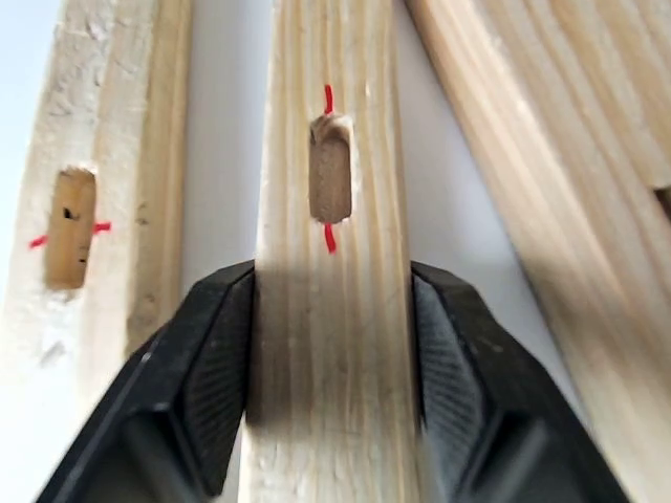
- How far from the camera would you say the inner leg at (330, 263) is (meters)? Leave out the unit.
= 0.08
- How far into the scene is point (342, 137), counting from the camera (meters)? Leave out the unit.
= 0.10
- From this vantage point, how far off is point (506, 69) (meters)? Leave out the unit.
= 0.09
- Depth to point (425, 62), please. In meters, please. Leave out the unit.
= 0.13
- Say the depth of point (493, 87). In meters, please. Leave out the unit.
= 0.10
- I want to know how far point (637, 141) is from the camera. In meters, please. Leave out the unit.
= 0.08
- depth of point (208, 245)
In meters, please. Leave out the unit.
= 0.10
- In this picture, how far from the camera is point (468, 289) (meters)? Leave out the unit.
= 0.07
